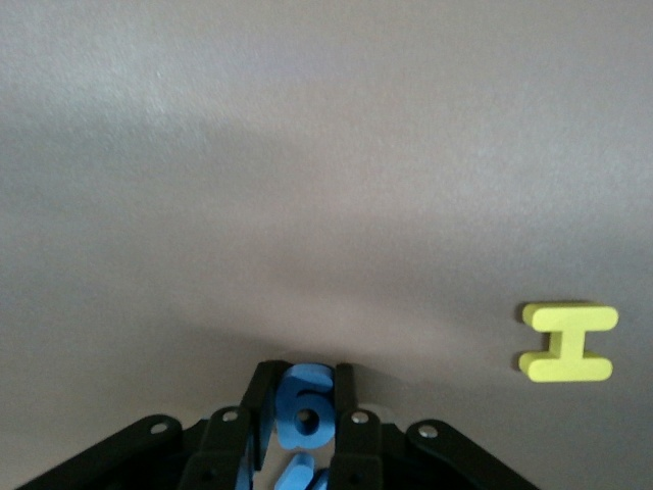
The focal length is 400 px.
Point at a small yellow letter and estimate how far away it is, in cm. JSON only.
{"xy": [567, 321], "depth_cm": 14.6}
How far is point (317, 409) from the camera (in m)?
0.147
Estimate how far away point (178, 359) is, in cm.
15.8
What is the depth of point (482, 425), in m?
0.162
